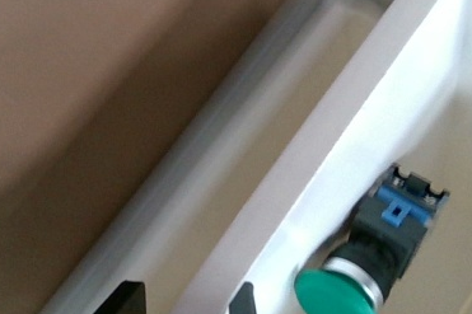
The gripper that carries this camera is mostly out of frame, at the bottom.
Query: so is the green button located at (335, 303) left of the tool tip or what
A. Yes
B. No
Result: B. No
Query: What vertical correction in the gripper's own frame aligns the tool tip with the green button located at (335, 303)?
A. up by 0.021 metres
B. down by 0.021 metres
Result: B. down by 0.021 metres
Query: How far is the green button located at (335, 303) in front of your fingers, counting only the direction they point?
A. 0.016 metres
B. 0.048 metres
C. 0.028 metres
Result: B. 0.048 metres
